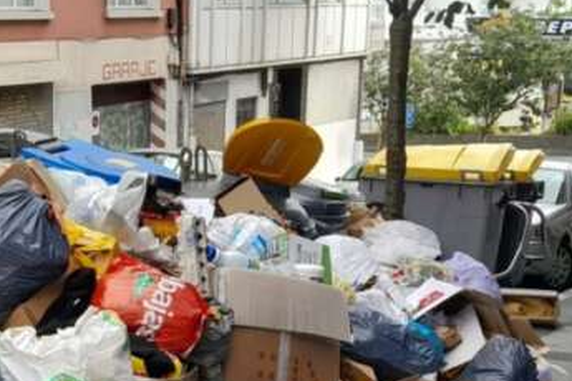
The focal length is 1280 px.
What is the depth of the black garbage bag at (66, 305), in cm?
528.9
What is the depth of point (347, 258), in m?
6.94
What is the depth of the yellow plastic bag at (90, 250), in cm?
544.1
